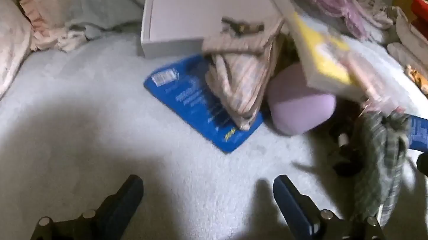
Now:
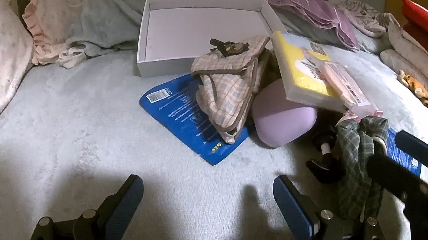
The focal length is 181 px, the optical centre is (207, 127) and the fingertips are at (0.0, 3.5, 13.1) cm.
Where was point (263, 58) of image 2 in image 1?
[278, 41]
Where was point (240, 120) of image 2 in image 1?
[256, 105]
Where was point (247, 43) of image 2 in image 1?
[262, 23]
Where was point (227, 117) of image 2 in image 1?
[244, 101]
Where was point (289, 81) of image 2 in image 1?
[310, 66]
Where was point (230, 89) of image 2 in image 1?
[247, 71]
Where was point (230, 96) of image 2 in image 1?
[247, 78]
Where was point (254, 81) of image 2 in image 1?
[272, 63]
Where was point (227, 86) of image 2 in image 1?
[243, 67]
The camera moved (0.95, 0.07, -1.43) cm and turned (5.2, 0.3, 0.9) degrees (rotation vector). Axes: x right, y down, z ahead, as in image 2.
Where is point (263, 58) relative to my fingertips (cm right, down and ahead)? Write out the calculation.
Same point in image 1: (278, 41)
Lens distortion: too large to triangulate
Depth by eye ~ 18.0 cm
Right of the camera ~ 6.1 cm
Down from the camera ~ -7.4 cm
Offset = (right, down, depth) - fingertips = (6.1, -7.4, 18.0) - (0.0, 3.5, 13.1) = (6.1, -10.9, 4.9) cm
Between the fingers? no
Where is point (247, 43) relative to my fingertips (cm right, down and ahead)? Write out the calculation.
Same point in image 1: (262, 23)
Lens distortion: too large to triangulate
Depth by eye ~ 17.6 cm
Right of the camera ~ 4.3 cm
Down from the camera ~ -9.0 cm
Offset = (right, down, depth) - fingertips = (4.3, -9.0, 17.6) - (0.0, 3.5, 13.1) = (4.3, -12.5, 4.5) cm
Between the fingers? no
